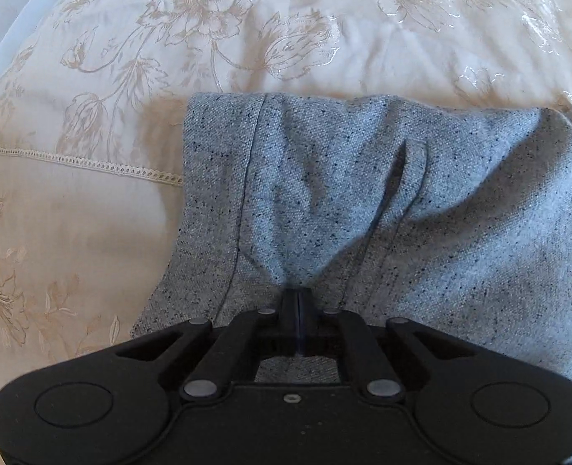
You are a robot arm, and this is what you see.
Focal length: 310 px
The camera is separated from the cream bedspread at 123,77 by 7.6 in.
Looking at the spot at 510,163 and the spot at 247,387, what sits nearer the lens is the spot at 247,387.
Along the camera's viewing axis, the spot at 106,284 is 6.8 in out.
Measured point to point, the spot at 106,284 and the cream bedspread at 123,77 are 5.9 in apart.
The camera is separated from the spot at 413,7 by 7.0 in.
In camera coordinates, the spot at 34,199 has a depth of 7.4 in.
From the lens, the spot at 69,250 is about 7.0 in away.
